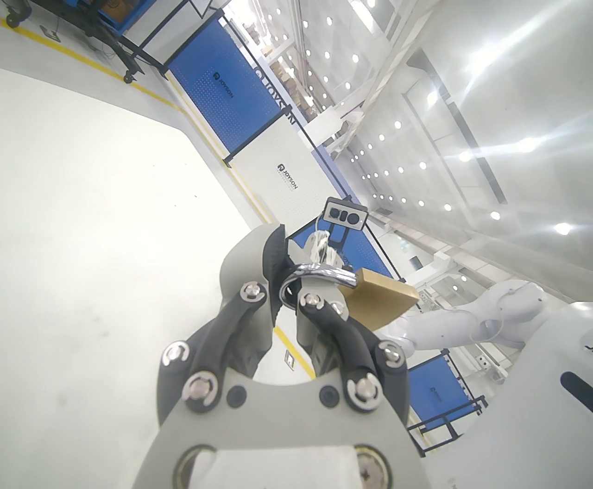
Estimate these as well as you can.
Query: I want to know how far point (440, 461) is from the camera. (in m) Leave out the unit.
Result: 0.336
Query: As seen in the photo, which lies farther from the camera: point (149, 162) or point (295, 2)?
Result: point (295, 2)
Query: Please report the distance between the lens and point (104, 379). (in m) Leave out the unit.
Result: 0.193
